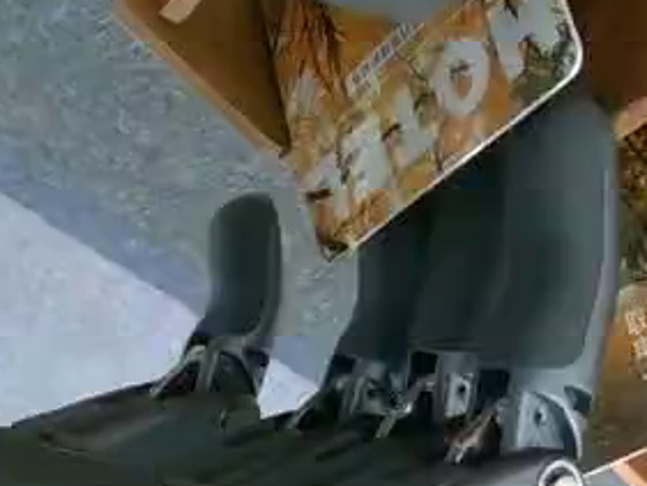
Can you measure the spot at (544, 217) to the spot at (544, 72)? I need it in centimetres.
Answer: 2.0 centimetres.
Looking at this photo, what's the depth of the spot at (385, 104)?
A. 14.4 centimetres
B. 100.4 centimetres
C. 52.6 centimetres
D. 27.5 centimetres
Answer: A
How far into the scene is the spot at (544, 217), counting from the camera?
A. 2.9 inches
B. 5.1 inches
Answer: B
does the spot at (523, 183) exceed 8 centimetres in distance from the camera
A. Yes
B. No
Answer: A
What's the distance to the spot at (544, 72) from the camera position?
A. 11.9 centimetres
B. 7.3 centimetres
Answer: A
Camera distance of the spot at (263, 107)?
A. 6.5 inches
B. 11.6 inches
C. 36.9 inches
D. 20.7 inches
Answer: A
